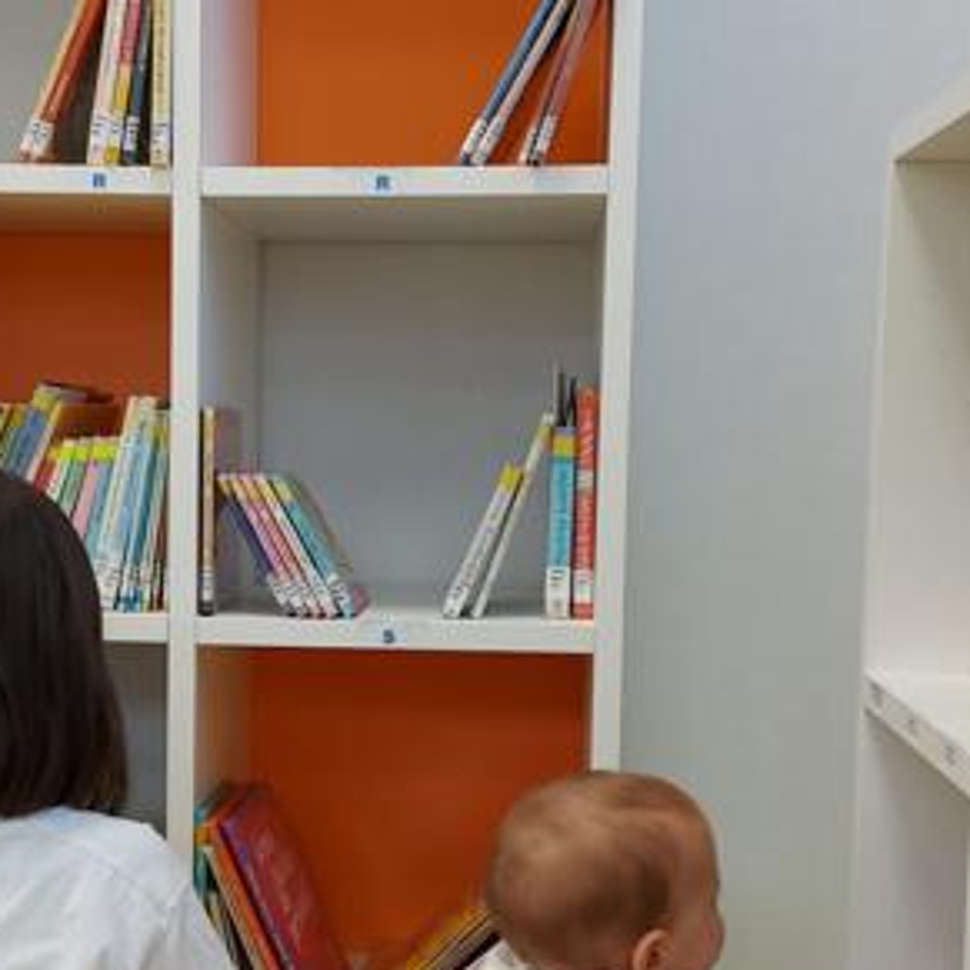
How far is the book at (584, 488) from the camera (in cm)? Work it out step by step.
Opposite edges: (587, 386), (584, 620)
Actual size ≈ 27.9 cm
Apparent size = √((587 − 584)² + (620 − 386)²) = 234 px
Focal length ≈ 2180 px
Distance from the camera = focal length × actual size / apparent size = 2180 × 27.9 / 234 = 259.9 cm
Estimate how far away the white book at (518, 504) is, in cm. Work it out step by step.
Opposite edges: (554, 412), (470, 620)
Actual size ≈ 26.7 cm
Apparent size = √((554 − 470)² + (620 − 412)²) = 224 px
Distance from the camera = focal length × actual size / apparent size = 2180 × 26.7 / 224 = 259.8 cm
